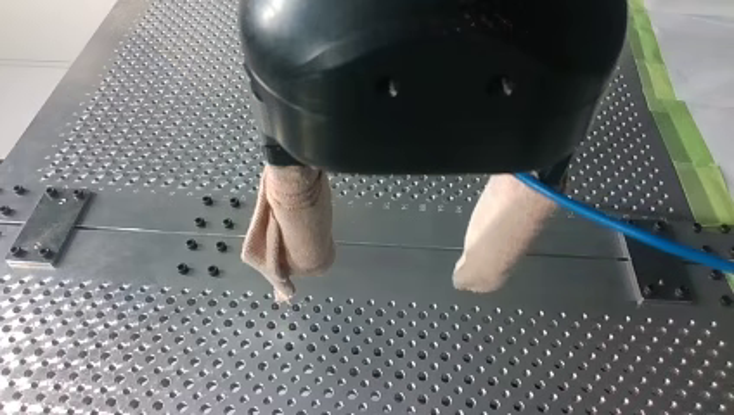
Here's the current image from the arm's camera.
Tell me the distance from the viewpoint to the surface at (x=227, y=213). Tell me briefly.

The range from the camera to the surface at (x=227, y=213) is 570mm.

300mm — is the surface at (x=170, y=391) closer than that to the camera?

No.

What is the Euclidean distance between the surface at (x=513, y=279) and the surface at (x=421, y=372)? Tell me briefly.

The 3D distance between the surface at (x=513, y=279) and the surface at (x=421, y=372) comes to 137mm.

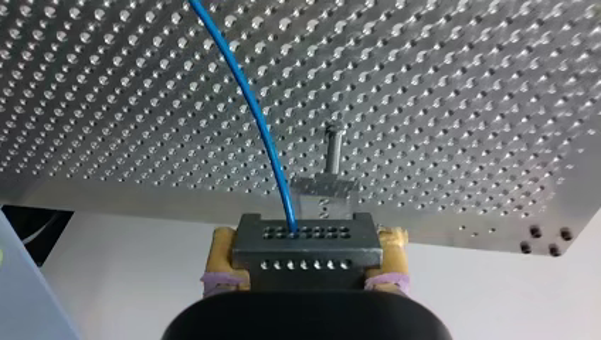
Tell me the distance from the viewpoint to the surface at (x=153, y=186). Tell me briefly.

The range from the camera to the surface at (x=153, y=186) is 460mm.

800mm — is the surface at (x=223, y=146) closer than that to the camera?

Yes.

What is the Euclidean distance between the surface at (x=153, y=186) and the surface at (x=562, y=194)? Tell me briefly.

The 3D distance between the surface at (x=153, y=186) and the surface at (x=562, y=194) comes to 403mm.

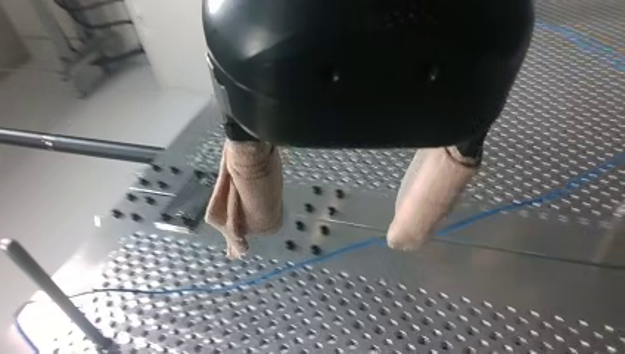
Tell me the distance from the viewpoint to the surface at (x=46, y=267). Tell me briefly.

The range from the camera to the surface at (x=46, y=267) is 1481mm.

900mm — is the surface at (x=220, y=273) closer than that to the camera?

Yes.

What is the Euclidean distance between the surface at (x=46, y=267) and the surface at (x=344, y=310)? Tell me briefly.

The 3D distance between the surface at (x=46, y=267) and the surface at (x=344, y=310) comes to 1400mm.

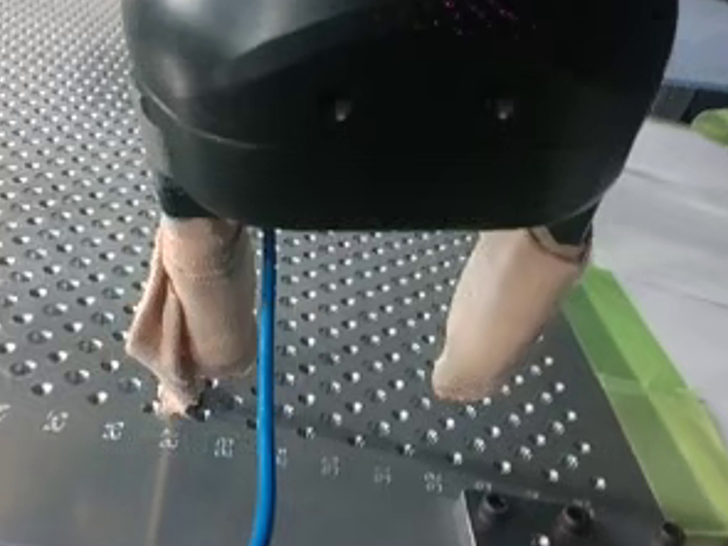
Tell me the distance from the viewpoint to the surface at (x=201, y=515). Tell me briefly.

The range from the camera to the surface at (x=201, y=515) is 240mm.

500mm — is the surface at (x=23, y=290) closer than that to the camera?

Yes.

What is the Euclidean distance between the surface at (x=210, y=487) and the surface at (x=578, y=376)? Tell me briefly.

The 3D distance between the surface at (x=210, y=487) and the surface at (x=578, y=376) comes to 198mm.

